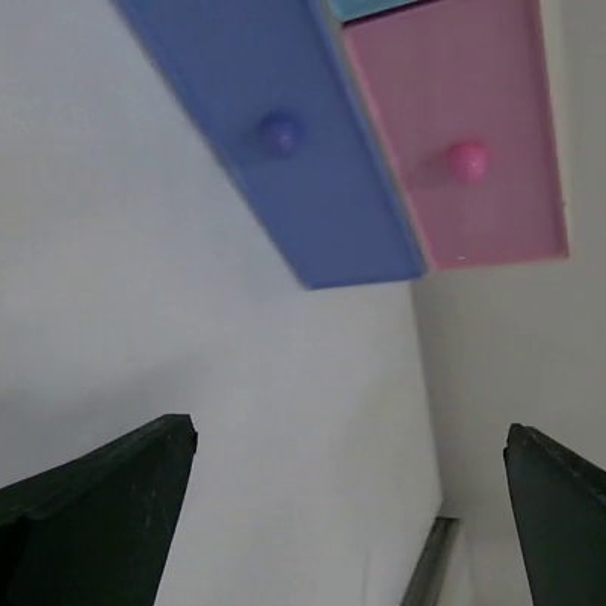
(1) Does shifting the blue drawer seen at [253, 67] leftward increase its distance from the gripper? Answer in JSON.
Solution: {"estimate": true}
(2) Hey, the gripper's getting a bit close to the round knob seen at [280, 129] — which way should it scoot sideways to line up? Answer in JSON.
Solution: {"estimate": "left"}
